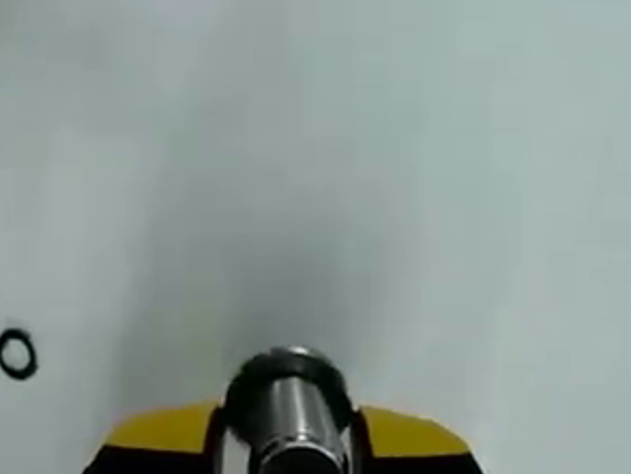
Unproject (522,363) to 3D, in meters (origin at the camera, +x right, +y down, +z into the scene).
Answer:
(0.074, 0.045, 0.147)

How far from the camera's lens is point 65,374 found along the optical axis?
0.436ft

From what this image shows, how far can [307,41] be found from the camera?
15.0 centimetres

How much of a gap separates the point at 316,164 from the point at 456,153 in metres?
0.049

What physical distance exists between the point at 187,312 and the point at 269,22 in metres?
0.104

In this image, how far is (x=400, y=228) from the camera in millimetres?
147

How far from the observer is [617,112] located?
0.160 metres

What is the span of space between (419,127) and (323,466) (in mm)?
114

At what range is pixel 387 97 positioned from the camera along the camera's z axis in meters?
0.151

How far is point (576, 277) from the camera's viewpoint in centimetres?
15.1

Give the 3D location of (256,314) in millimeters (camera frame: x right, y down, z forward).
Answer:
(-18, 24, 141)

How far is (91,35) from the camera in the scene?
0.145m

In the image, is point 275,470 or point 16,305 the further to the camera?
point 16,305

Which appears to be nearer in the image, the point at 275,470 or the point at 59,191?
the point at 275,470

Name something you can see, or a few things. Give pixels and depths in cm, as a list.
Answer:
- large bolt (295, 472): 7.6 cm

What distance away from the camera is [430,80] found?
0.153 metres

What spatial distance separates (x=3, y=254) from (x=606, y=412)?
23.9 centimetres

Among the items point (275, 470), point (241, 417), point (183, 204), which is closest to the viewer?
point (275, 470)
